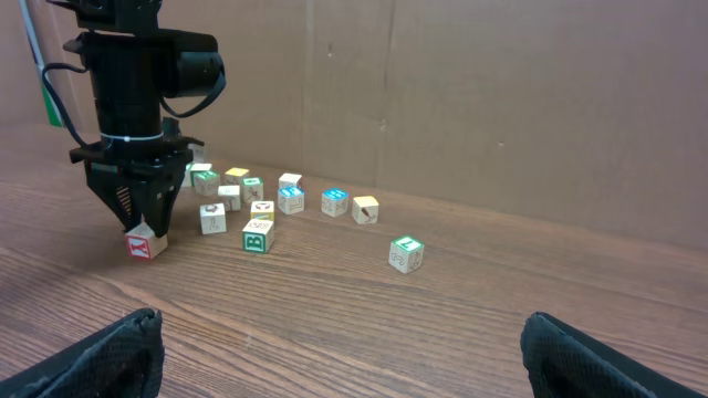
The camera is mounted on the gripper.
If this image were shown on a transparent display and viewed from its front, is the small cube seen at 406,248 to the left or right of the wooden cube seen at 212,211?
right

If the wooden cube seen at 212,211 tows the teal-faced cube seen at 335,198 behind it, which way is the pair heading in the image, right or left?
left

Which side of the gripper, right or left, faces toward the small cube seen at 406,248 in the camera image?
right

